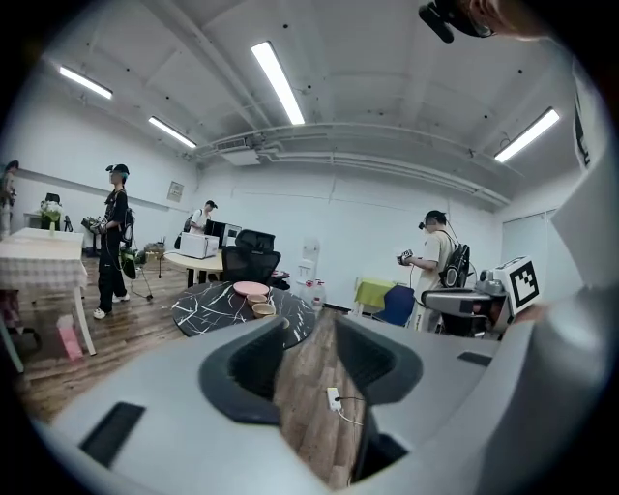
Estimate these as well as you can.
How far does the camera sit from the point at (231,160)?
312 cm
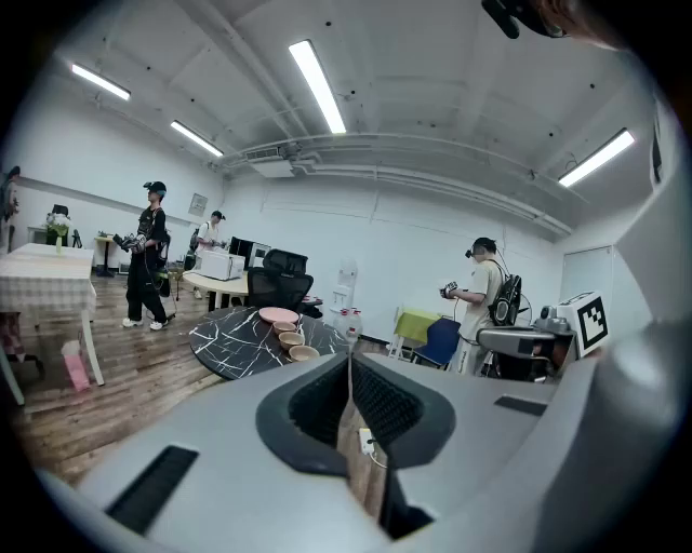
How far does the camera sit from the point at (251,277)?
104 cm
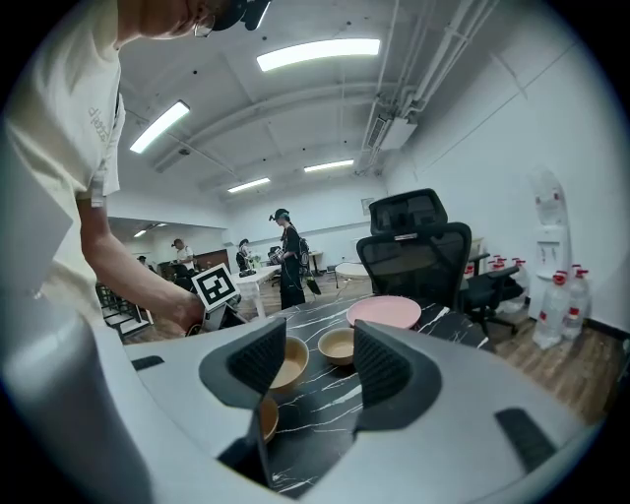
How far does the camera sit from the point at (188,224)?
350 cm
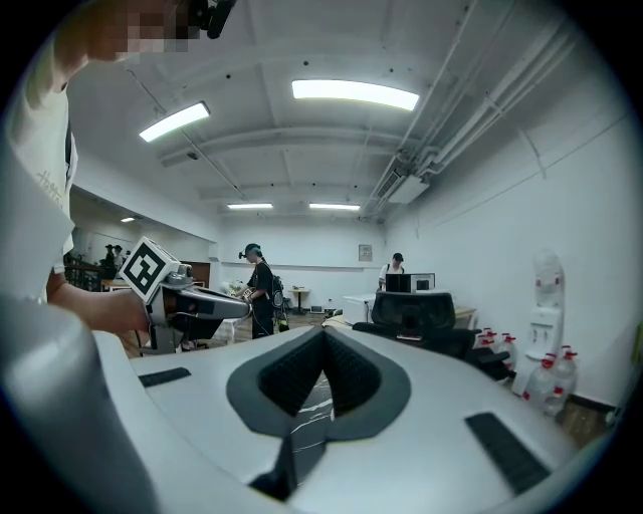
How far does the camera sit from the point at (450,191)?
197 cm
